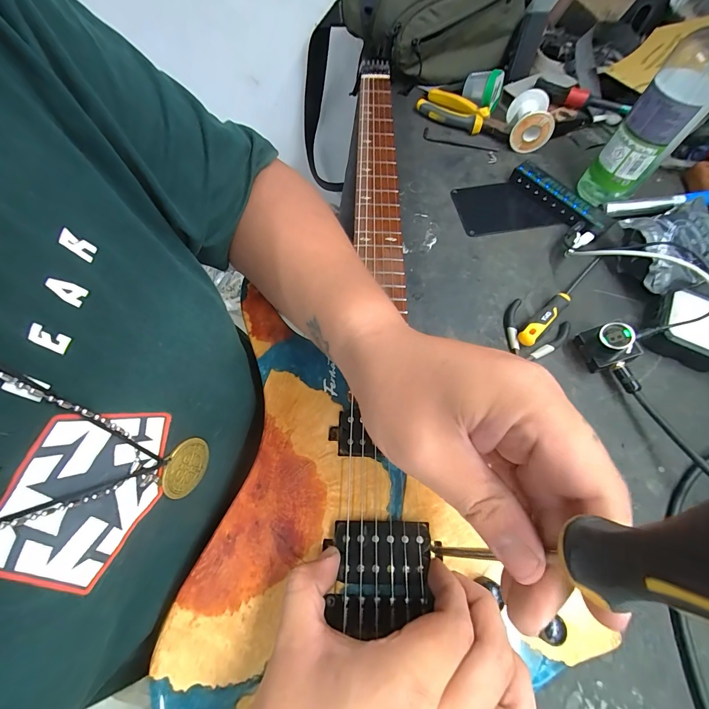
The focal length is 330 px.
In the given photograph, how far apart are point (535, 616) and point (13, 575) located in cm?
22.7

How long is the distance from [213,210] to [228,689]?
0.328 meters

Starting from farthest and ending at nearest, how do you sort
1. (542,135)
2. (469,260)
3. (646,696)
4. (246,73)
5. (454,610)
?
(246,73), (542,135), (469,260), (646,696), (454,610)

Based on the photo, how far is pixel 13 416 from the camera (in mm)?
143

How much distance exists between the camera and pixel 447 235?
41.9 cm

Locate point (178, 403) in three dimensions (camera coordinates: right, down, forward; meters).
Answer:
(-0.121, 0.033, 0.225)

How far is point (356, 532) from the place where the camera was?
0.773 ft

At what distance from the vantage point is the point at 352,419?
0.893 ft

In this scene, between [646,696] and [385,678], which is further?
[646,696]

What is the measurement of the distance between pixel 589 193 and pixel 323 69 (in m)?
0.552

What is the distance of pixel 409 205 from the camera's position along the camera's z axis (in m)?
0.440

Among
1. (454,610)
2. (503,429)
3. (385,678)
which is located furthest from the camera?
(454,610)

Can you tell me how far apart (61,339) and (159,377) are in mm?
56

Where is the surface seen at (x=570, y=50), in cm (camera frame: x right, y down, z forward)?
(35.0, -49.1, 53.3)

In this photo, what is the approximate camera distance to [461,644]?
0.560ft

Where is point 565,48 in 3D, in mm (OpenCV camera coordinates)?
(340, -493, 530)

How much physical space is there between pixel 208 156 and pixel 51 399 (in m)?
0.191

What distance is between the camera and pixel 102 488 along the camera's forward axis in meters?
0.189

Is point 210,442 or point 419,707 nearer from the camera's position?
point 419,707

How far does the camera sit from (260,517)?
249 millimetres

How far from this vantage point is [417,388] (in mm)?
146

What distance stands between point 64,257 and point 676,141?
549mm

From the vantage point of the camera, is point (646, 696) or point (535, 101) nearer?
point (646, 696)
